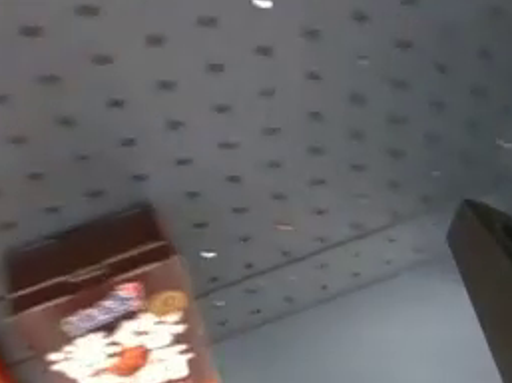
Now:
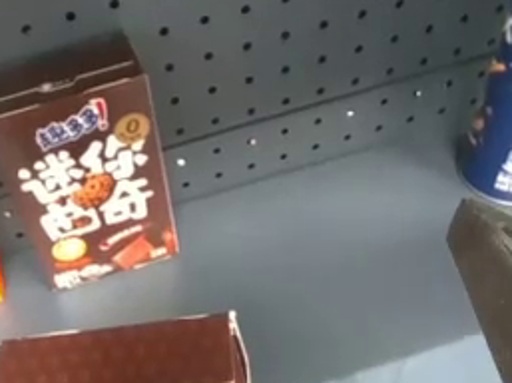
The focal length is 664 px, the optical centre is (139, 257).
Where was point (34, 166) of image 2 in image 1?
[66, 349]
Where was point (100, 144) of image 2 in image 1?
[135, 322]
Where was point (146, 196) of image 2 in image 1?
[186, 358]
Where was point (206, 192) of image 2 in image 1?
[244, 327]
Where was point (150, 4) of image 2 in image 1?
[176, 174]
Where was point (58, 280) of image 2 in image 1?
out of view
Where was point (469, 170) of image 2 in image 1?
out of view
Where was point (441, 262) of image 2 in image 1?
out of view
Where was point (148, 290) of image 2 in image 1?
out of view
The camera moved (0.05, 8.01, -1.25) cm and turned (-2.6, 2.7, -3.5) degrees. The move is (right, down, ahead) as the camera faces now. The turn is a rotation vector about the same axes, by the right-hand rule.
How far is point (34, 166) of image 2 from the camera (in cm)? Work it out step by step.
Same point in image 1: (66, 349)
Lens distortion: small
Corrected for the turn = (66, 349) rotated by (2.6, -2.7, 3.5) degrees = (30, 313)
Shift in y = 313 - 166 = 147 px
Pixels from centre = 313 - 257 = 56 px
Depth = (focal length * move down - pixels from centre * move ahead) / shift = (664 * 8.01 - 56 * (-1.25)) / 147 = (5318.64 - (-70)) / 147 = 5388.64 / 147 = 36.7 cm
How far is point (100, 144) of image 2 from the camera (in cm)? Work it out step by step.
Same point in image 1: (135, 322)
Lens distortion: small
Corrected for the turn = (135, 322) rotated by (2.6, -2.7, 3.5) degrees = (101, 290)
Shift in y = 290 - 144 = 146 px
Pixels from centre = 290 - 257 = 33 px
Depth = (focal length * move down - pixels from centre * move ahead) / shift = (664 * 8.01 - 33 * (-1.25)) / 146 = (5318.64 - (-41.25)) / 146 = 5359.89 / 146 = 36.7 cm
